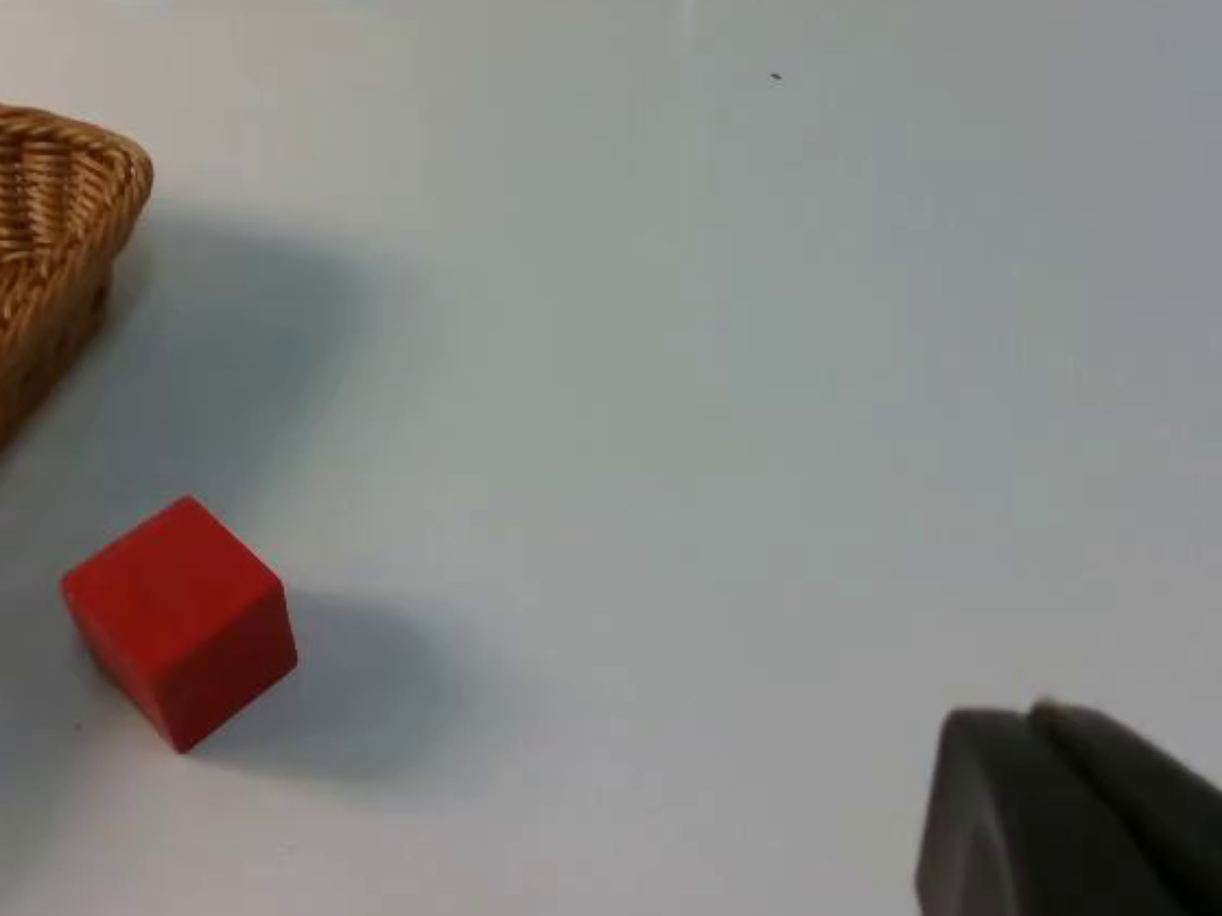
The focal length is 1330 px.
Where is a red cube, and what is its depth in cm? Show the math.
Position in the image: (180, 613)
Edge pixels: (123, 537), (250, 700)
Apparent size = √((250 - 123)² + (700 - 537)²) = 207 px
Real size ≈ 6.9 cm
Depth = focal length × real size / apparent size = 1330 × 6.9 / 207 = 44.3 cm
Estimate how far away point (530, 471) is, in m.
0.519
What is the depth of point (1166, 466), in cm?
52.2
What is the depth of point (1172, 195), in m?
0.628
